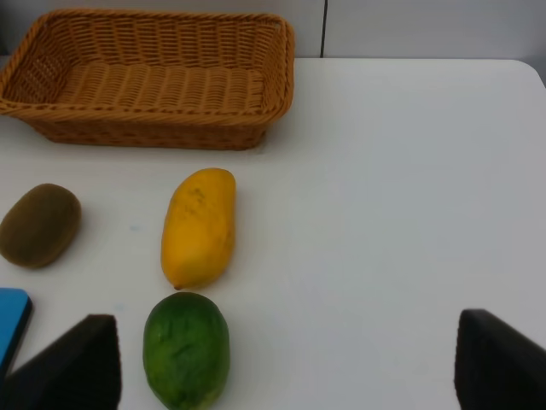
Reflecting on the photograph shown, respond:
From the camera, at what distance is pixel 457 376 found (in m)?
0.119

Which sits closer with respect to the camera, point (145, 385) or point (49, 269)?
point (145, 385)

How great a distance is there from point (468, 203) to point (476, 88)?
0.591ft

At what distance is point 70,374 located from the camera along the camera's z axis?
9.4 centimetres

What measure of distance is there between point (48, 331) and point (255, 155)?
0.250 m

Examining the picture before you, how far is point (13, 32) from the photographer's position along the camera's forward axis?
623 mm

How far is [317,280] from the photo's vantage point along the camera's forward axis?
431 mm

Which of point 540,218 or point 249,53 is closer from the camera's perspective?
point 540,218

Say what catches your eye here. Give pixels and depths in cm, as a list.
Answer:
- mango (198,225): 40.6 cm

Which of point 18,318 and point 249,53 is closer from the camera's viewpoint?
point 18,318

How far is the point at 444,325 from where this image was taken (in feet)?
1.329

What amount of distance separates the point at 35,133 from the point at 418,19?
43.6cm

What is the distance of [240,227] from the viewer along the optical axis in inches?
18.39

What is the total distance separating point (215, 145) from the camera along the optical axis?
520mm

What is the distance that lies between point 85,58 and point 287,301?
15.43 inches

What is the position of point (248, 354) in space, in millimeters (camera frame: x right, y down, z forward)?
(-17, 110, 390)

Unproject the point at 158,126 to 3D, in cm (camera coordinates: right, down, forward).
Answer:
(-10.6, -7.7, 48.5)

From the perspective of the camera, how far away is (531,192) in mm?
494
